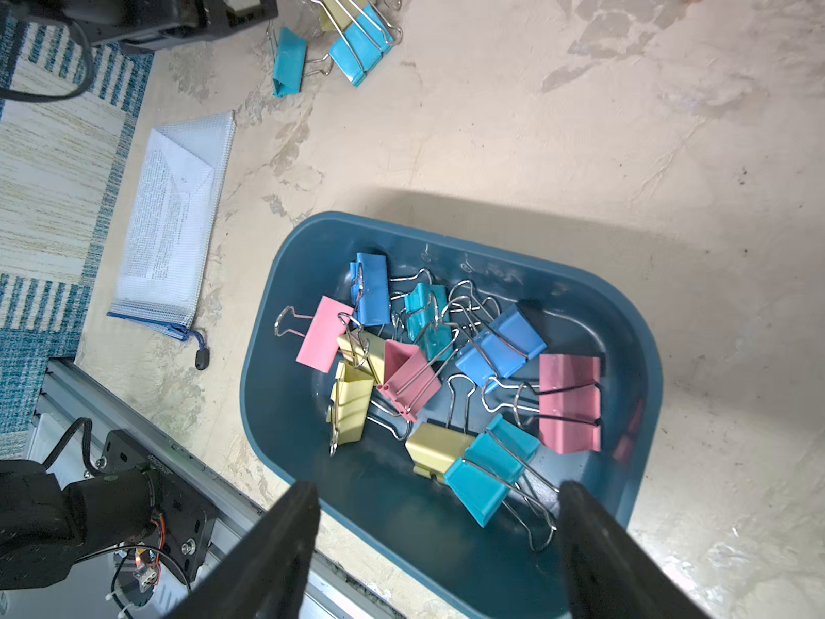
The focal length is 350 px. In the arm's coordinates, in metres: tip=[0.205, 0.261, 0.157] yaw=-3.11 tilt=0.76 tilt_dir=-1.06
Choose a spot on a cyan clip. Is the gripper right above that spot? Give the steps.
Cyan clip: at (488, 471)
Where the gripper would land: (523, 437)
Gap right in the picture ≈ -0.018 m
Gap up in the picture ≈ -0.016 m
Picture right, in the arm's axes = (cos(yaw), sin(yaw)) = (cos(-3.11), sin(-3.11)) = (-1.000, -0.032)
Picture up, in the arm's axes = (-sin(yaw), cos(yaw)) = (0.032, -1.000)
Move = gap right * picture right + gap up * picture up = -0.018 * (-1.000, -0.032) + (-0.016) * (0.032, -1.000) = (0.017, 0.017) m
Goal = tip + move = (0.205, 0.261) + (0.017, 0.017) = (0.222, 0.278) m
Distance to move = sqrt(0.017^2 + 0.017^2) = 0.024 m
Lined up (within 0.02 m)? 0.024 >= 0.02, so no
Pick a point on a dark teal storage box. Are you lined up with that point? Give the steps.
Dark teal storage box: at (628, 331)
Where the gripper would land: (523, 437)
Gap right in the picture ≈ 0.058 m
Gap up in the picture ≈ 0.052 m
Picture right, in the arm's axes = (cos(yaw), sin(yaw)) = (cos(-3.11), sin(-3.11)) = (-1.000, -0.032)
Picture up, in the arm's axes = (-sin(yaw), cos(yaw)) = (0.032, -1.000)
Move = gap right * picture right + gap up * picture up = 0.058 * (-1.000, -0.032) + 0.052 * (0.032, -1.000) = (-0.056, -0.054) m
Goal = tip + move = (0.205, 0.261) + (-0.056, -0.054) = (0.149, 0.207) m
Distance to move = sqrt((-0.056)^2 + (-0.054)^2) = 0.078 m
Lined up (within 0.02 m)? 0.078 >= 0.02, so no
